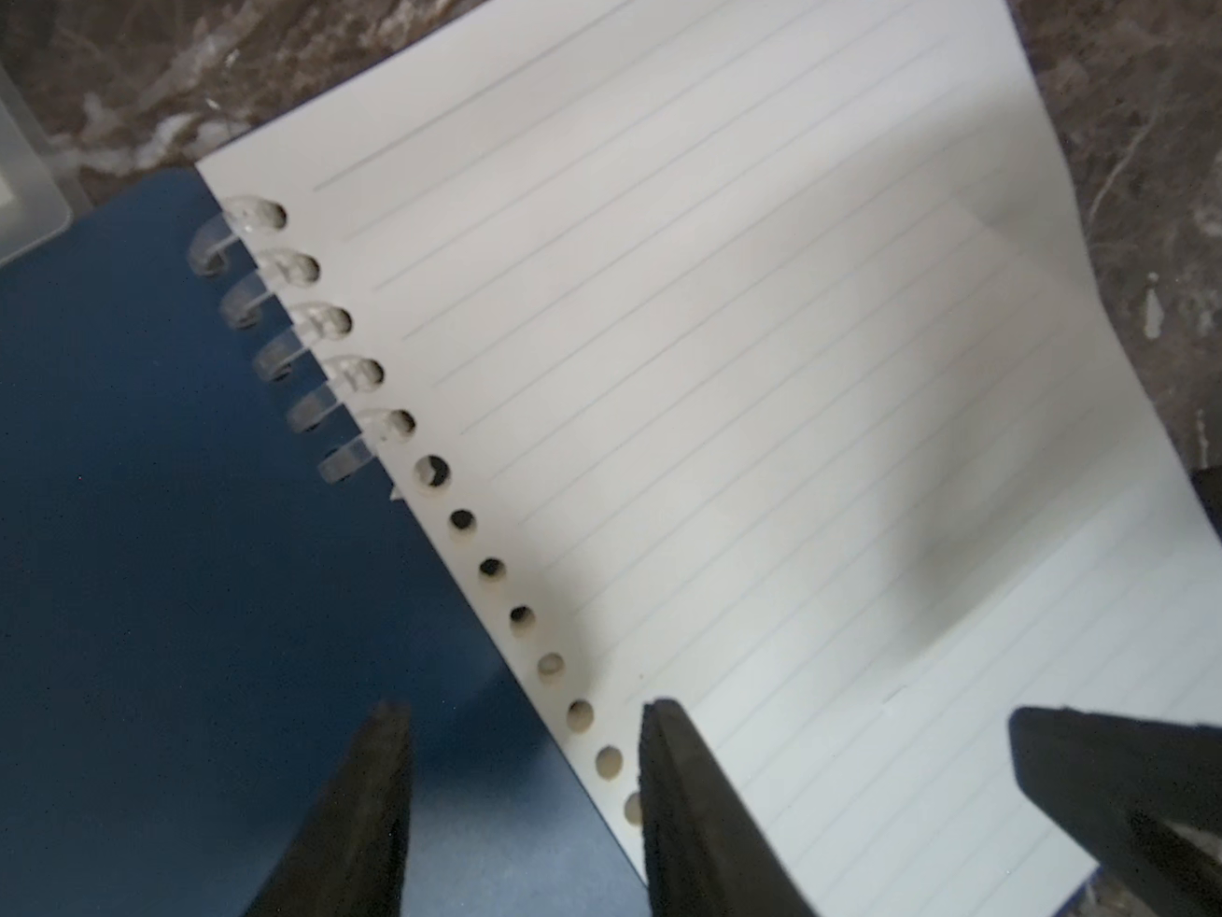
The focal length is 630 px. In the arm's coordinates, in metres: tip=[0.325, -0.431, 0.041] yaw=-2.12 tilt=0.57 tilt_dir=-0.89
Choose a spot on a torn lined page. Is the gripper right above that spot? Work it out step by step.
Torn lined page: at (682, 221)
Where the gripper would land: (503, 687)
Offset right in the picture ~ 0.033 m
Offset up in the picture ~ 0.080 m
Picture right, in the arm's axes = (cos(yaw), sin(yaw)) = (cos(-2.12), sin(-2.12)) = (-0.522, -0.853)
Picture up, in the arm's axes = (-sin(yaw), cos(yaw)) = (0.853, -0.522)
Move = offset right * picture right + offset up * picture up = 0.033 * (-0.522, -0.853) + 0.080 * (0.853, -0.522) = (0.051, -0.070) m
Goal = tip + move = (0.325, -0.431) + (0.051, -0.070) = (0.376, -0.501) m
Distance to move = sqrt(0.051**2 + (-0.070)**2) = 0.087 m
Lined up (within 0.02 m)? 0.087 >= 0.02, so no
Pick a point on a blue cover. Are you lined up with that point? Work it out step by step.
Blue cover: at (29, 629)
Where the gripper would land: (503, 687)
Offset right in the picture ~ -0.077 m
Offset up in the picture ~ 0.014 m
Picture right, in the arm's axes = (cos(yaw), sin(yaw)) = (cos(-2.12), sin(-2.12)) = (-0.522, -0.853)
Picture up, in the arm's axes = (-sin(yaw), cos(yaw)) = (0.853, -0.522)
Move = offset right * picture right + offset up * picture up = -0.077 * (-0.522, -0.853) + 0.014 * (0.853, -0.522) = (0.052, 0.058) m
Goal = tip + move = (0.325, -0.431) + (0.052, 0.058) = (0.377, -0.373) m
Distance to move = sqrt(0.052**2 + 0.058**2) = 0.078 m
Lined up (within 0.02 m)? 0.078 >= 0.02, so no
